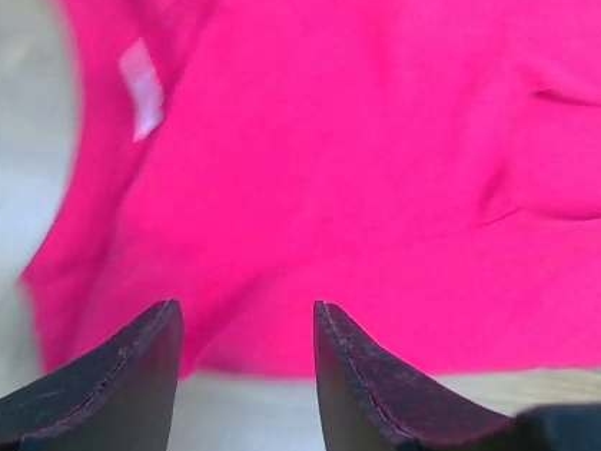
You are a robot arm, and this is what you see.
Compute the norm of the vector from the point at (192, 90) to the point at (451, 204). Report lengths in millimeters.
Roughly 147 millimeters.
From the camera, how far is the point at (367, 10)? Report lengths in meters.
Roughly 0.30 meters.
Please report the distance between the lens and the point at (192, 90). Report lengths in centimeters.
Roughly 26 centimeters.
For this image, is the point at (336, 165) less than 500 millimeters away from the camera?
Yes.
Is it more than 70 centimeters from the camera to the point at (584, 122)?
No.
